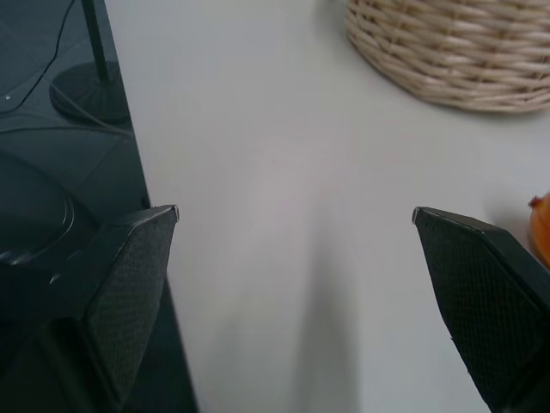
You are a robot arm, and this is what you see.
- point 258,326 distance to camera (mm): 140
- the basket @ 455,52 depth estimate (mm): 209
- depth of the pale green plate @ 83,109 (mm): Not in this picture
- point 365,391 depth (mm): 128
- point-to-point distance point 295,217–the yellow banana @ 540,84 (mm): Yellow banana not found
